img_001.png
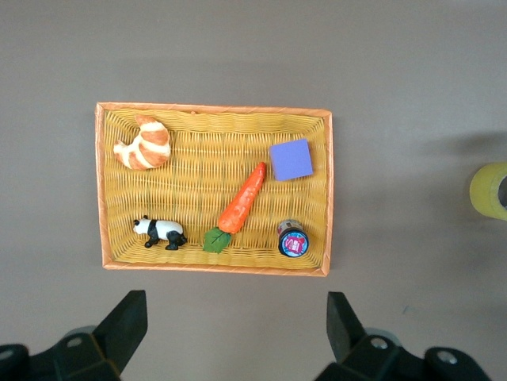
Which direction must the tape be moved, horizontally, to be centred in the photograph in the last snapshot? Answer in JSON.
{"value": "left"}
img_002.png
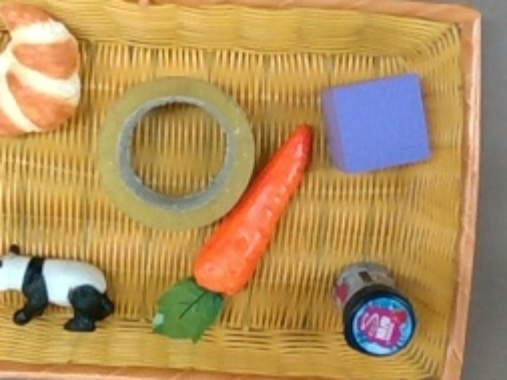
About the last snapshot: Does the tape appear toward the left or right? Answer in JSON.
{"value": "left"}
